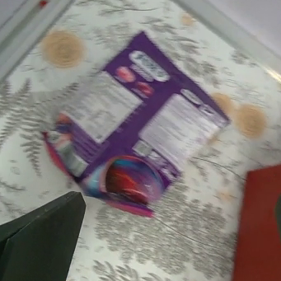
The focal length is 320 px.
For the fingers to line up with the purple packet at <135, 127>, the hand should shift 4 centimetres to the left.
